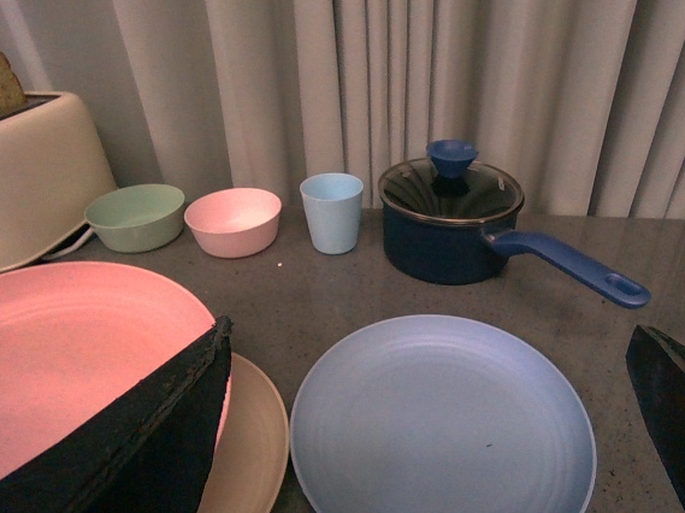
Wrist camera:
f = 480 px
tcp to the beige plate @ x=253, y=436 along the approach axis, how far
6.0 inches

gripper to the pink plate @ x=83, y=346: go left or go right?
left

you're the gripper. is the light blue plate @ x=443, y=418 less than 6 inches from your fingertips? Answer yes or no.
no

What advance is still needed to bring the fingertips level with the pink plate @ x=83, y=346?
7.6 inches

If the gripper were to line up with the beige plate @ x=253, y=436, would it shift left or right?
left

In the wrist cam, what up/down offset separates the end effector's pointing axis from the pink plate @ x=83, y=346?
7.4 inches down

